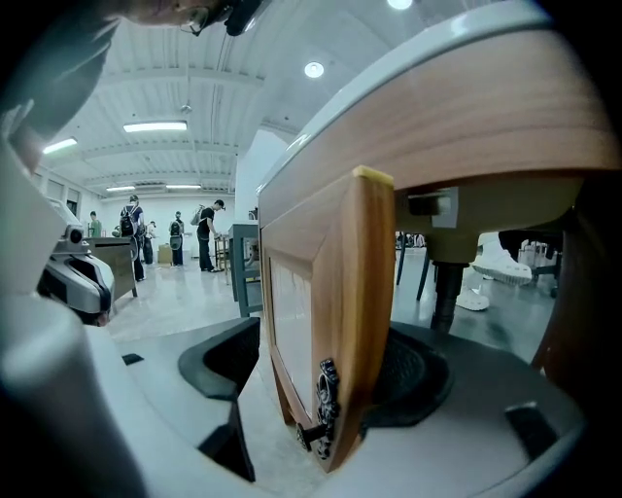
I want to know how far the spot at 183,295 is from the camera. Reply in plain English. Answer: The distance from the camera to the spot at 183,295 comes out to 1.48 meters.
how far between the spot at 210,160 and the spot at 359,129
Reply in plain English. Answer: Measured point to point, the spot at 210,160 and the spot at 359,129 are 4.69 meters apart.
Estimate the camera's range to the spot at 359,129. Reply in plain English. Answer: Looking through the camera, the spot at 359,129 is about 0.08 meters away.
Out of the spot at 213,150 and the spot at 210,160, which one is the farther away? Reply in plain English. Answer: Comparing how far the spot at 213,150 and the spot at 210,160 are from the camera, the farther is the spot at 210,160.
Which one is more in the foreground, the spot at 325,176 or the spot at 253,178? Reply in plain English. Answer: Comparing how far the spot at 325,176 and the spot at 253,178 are from the camera, the nearer is the spot at 325,176.
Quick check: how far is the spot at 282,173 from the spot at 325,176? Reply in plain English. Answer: As the crow flies, the spot at 282,173 to the spot at 325,176 is 0.10 meters.
